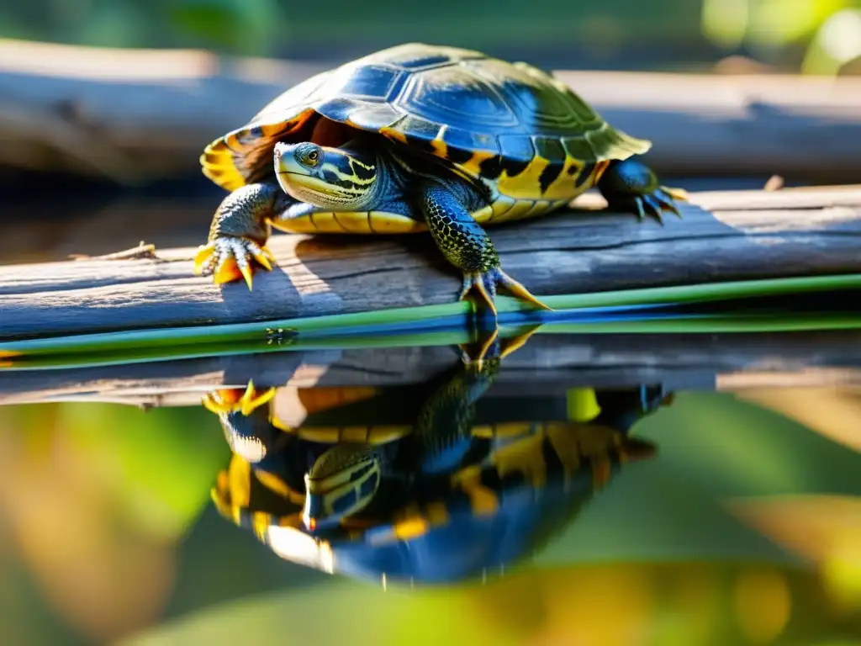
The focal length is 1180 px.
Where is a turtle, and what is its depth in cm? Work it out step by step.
Position in the image: (419, 160)
Opposite edges: (208, 177), (649, 143)
Size in the image = √((649 − 208)² + (177 − 143)²) = 442 px
True size ≈ 15.5 cm
Depth = focal length × true size / size in the image = 1180 × 15.5 / 442 = 41.4 cm
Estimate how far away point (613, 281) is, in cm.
43.5
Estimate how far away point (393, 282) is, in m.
0.417
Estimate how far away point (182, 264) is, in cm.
41.5
